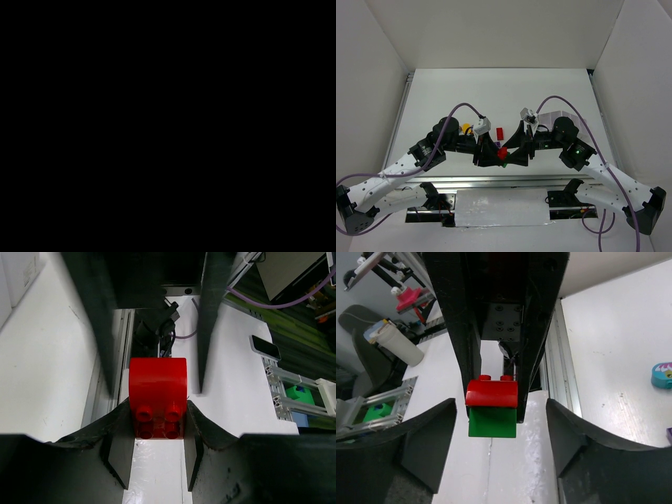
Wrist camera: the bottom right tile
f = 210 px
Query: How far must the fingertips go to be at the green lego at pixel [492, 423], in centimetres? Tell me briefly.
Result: Approximately 1.8 centimeters.
